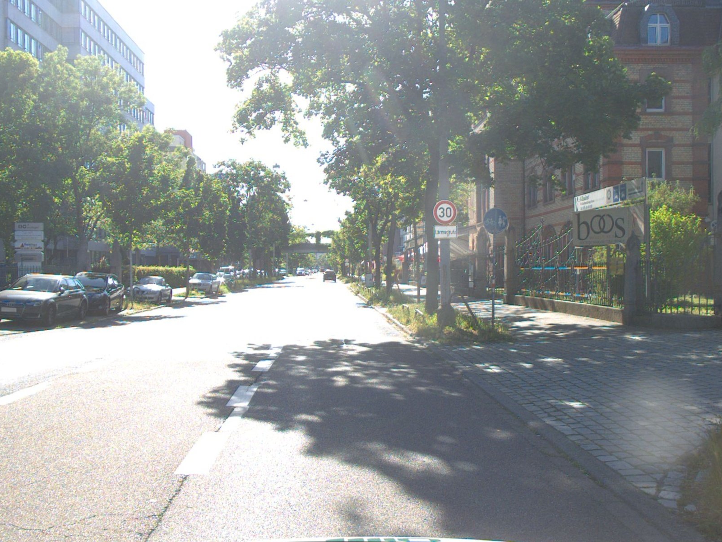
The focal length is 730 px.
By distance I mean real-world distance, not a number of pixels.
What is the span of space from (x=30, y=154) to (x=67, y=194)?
7.02m

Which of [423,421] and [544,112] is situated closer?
[423,421]

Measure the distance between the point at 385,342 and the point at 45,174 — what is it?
33034mm

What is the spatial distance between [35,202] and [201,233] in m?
10.2

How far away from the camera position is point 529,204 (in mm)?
47488

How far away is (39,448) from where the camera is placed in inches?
252

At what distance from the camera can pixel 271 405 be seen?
8517 millimetres

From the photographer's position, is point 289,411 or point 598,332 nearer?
point 289,411

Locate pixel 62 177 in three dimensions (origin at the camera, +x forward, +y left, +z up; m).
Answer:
(44.66, 18.46, 5.52)

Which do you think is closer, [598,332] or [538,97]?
[598,332]

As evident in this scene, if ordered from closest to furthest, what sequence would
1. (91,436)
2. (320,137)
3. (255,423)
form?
1. (91,436)
2. (255,423)
3. (320,137)

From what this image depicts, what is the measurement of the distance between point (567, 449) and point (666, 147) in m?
31.1

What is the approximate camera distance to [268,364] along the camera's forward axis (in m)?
12.1

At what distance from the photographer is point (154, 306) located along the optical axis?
34.4 metres

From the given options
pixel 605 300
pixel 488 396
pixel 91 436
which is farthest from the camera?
pixel 605 300

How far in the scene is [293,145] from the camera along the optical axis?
2542 centimetres

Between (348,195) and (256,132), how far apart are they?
79.1 feet

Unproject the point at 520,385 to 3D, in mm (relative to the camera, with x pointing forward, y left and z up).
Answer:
(9823, -2138, -1468)

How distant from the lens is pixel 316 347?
1521 centimetres

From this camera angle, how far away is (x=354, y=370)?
37.8ft

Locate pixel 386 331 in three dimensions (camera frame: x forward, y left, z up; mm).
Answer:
(19311, -675, -1520)

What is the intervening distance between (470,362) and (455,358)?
24.2 inches

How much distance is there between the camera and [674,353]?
1195 centimetres
